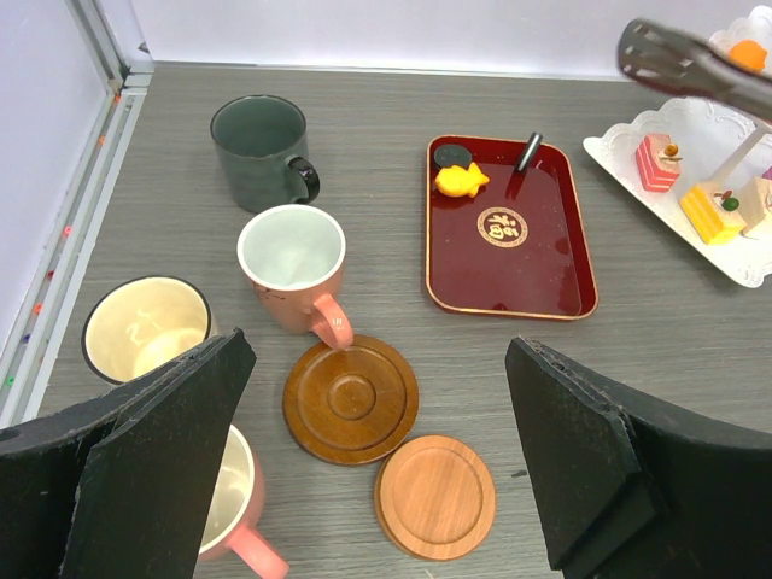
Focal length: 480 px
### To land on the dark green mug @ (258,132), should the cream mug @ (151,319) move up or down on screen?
up

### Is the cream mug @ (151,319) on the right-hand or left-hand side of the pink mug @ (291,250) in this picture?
left

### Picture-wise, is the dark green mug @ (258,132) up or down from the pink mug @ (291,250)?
up

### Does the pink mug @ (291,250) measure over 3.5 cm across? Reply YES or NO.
YES.

